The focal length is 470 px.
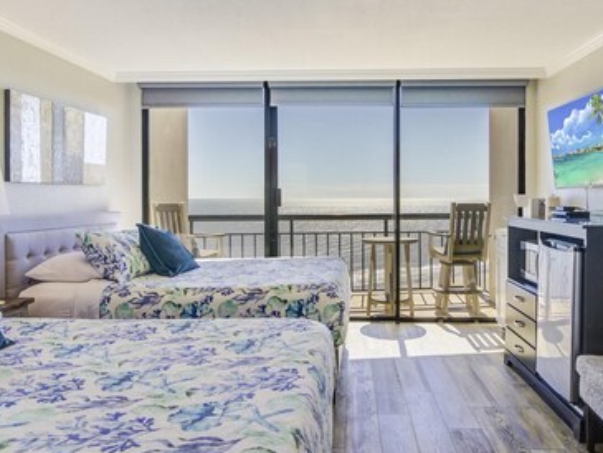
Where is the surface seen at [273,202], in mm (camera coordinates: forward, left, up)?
(4934, 273, 269)

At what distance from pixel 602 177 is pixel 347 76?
7.79 ft

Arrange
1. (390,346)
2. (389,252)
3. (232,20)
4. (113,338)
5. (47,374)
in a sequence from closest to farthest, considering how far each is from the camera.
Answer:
1. (47,374)
2. (113,338)
3. (232,20)
4. (390,346)
5. (389,252)

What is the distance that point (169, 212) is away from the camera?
192 inches

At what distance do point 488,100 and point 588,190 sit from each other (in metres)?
1.47

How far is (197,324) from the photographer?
7.37ft

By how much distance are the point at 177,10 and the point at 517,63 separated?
299 cm

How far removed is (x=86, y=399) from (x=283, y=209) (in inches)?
145

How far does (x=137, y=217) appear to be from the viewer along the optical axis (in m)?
5.07

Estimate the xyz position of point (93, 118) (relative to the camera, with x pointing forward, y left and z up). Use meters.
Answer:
(4.32, 1.85, 0.99)

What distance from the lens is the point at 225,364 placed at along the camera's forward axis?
171cm

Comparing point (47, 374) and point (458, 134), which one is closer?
point (47, 374)

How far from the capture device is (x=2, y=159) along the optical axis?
3292 mm

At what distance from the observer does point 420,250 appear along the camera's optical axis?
17.4 feet

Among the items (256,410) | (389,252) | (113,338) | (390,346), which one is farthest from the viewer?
(389,252)

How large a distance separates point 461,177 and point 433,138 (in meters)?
0.61

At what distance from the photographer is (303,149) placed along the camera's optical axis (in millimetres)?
4941

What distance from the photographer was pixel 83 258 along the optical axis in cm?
329

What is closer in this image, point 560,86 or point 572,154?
point 572,154

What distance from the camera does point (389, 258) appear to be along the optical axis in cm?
485

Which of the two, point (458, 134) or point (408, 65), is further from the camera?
point (458, 134)

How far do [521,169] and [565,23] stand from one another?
1.91 m

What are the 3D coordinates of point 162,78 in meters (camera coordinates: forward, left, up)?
(4.66, 1.36, 1.48)
